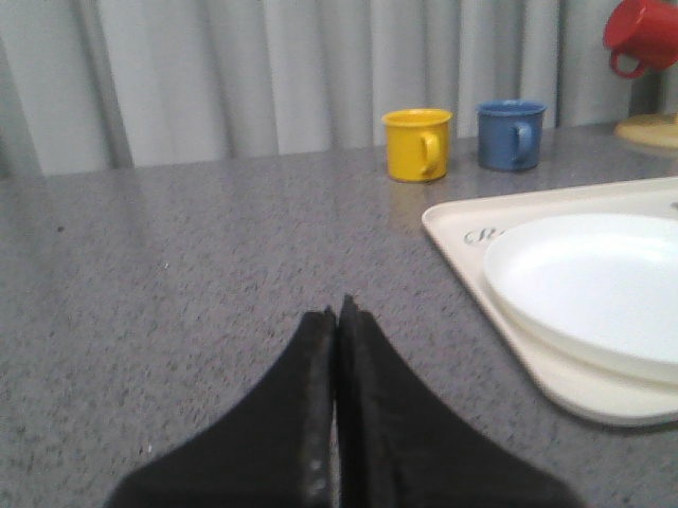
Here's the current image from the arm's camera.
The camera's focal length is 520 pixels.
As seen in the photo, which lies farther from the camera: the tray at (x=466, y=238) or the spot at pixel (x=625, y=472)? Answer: the tray at (x=466, y=238)
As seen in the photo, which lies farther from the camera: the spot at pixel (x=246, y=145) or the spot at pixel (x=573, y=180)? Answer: the spot at pixel (x=246, y=145)
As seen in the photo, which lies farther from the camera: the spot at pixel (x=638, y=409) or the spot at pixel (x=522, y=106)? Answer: the spot at pixel (x=522, y=106)
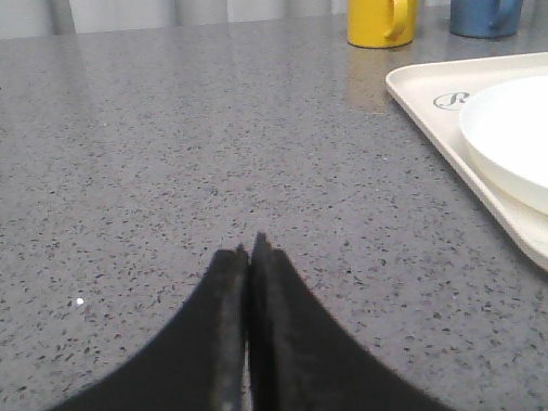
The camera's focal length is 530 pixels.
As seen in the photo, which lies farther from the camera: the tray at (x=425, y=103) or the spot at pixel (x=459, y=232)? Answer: the tray at (x=425, y=103)
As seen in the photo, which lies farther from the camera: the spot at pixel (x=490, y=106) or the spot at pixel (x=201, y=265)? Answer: the spot at pixel (x=490, y=106)
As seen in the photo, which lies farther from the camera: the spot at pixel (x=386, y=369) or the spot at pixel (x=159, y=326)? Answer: the spot at pixel (x=159, y=326)
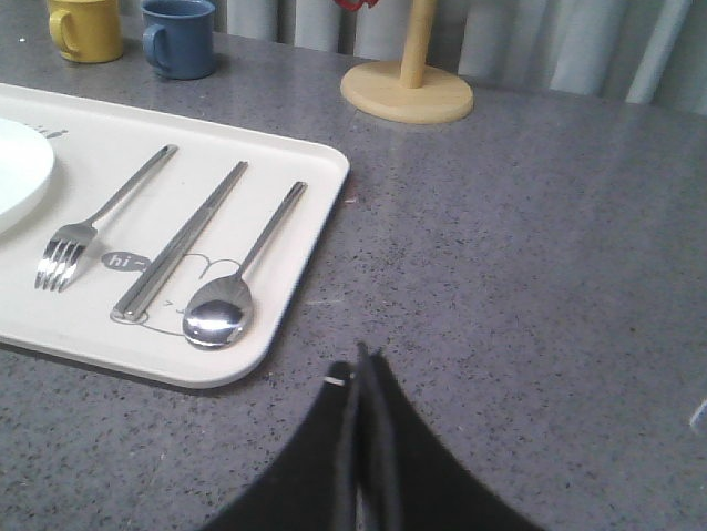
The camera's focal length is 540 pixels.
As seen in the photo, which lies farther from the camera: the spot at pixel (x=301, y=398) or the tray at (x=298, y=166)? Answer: the tray at (x=298, y=166)
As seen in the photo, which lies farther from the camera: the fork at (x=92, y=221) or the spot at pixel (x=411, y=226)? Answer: the spot at pixel (x=411, y=226)
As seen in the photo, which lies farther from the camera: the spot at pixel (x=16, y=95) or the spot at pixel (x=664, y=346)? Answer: the spot at pixel (x=16, y=95)
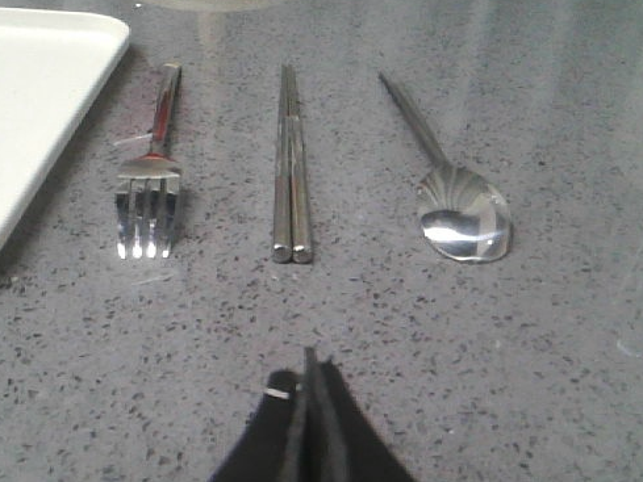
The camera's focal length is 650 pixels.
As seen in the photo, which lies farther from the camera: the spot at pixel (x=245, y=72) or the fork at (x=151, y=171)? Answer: the spot at pixel (x=245, y=72)
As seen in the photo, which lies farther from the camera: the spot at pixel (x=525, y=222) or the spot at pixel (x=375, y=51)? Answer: the spot at pixel (x=375, y=51)
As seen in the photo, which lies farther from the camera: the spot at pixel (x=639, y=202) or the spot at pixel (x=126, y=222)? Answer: the spot at pixel (x=639, y=202)
